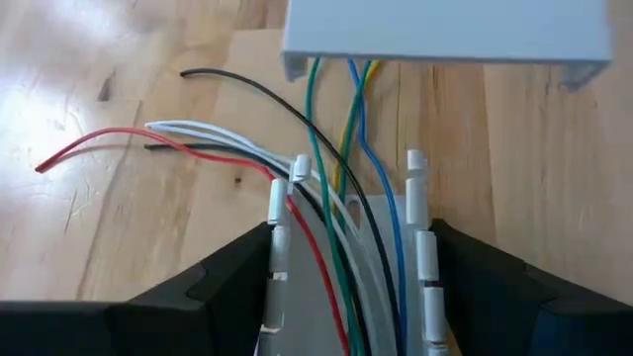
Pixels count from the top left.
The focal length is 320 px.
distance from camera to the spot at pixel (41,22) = 21.0 cm
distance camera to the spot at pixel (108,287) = 14.2 cm
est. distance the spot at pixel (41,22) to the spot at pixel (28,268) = 16.5 cm
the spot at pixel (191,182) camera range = 15.3 cm
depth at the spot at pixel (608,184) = 12.3 cm
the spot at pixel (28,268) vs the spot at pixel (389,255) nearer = the spot at pixel (389,255)
